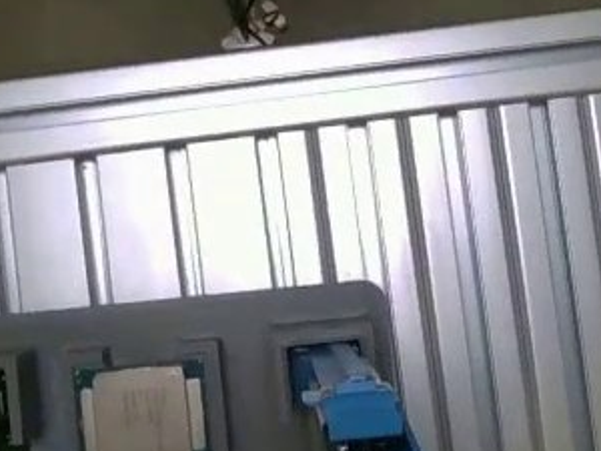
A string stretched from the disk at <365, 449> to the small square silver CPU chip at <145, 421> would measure 6.2 inches.
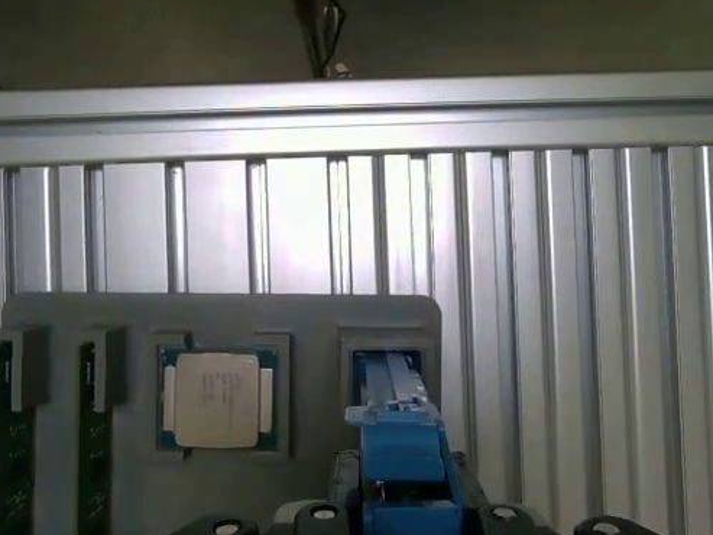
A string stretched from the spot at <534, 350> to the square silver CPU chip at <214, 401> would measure 6.0 inches.
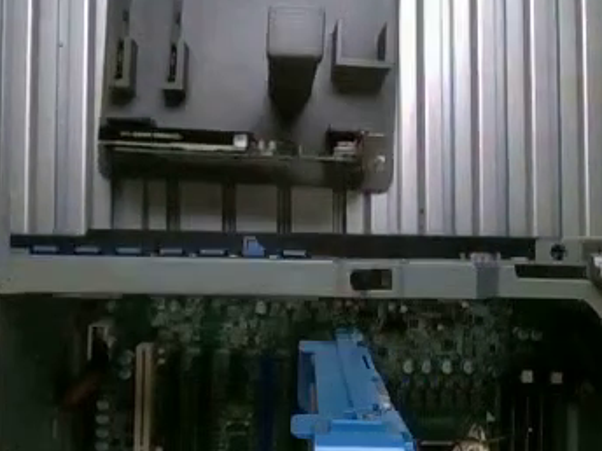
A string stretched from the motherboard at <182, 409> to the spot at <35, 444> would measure 4.4 inches.
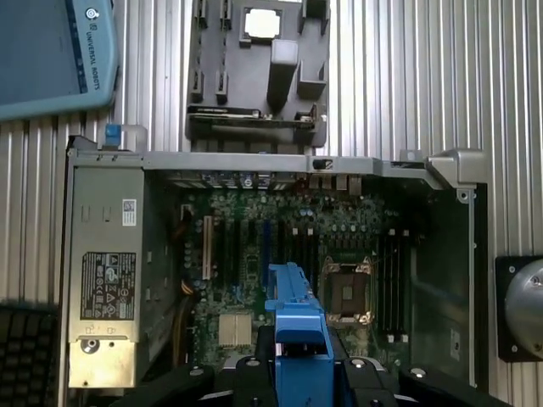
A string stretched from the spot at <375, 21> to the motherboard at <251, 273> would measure 16.8 inches.
